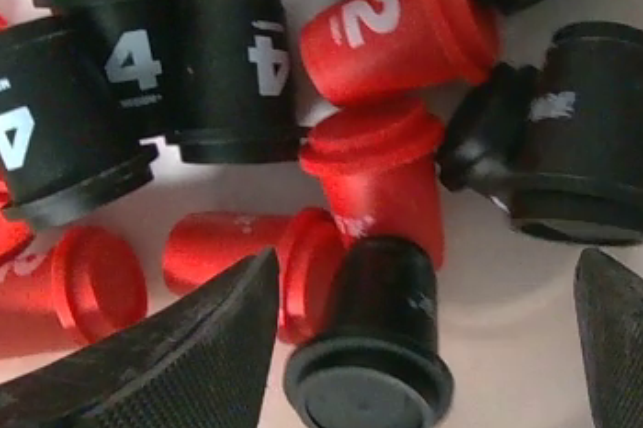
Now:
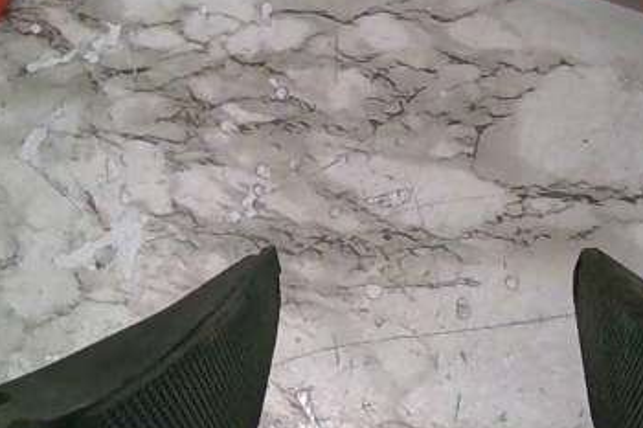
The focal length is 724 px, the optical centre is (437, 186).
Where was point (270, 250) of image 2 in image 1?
moved
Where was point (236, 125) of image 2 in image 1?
out of view
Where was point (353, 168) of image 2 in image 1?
out of view
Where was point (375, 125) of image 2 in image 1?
out of view
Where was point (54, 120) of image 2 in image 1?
out of view
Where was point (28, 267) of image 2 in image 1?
out of view
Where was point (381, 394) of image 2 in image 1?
out of view
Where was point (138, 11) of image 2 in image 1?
out of view
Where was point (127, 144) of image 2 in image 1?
out of view
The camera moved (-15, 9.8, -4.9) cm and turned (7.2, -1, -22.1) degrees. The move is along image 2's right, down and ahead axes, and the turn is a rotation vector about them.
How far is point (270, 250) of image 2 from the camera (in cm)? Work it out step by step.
Same point in image 1: it moved, so can't triangulate
Estimated depth: about 14.3 cm
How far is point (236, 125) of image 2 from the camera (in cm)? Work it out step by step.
Same point in image 1: out of view, so can't triangulate
Estimated depth: about 29.2 cm
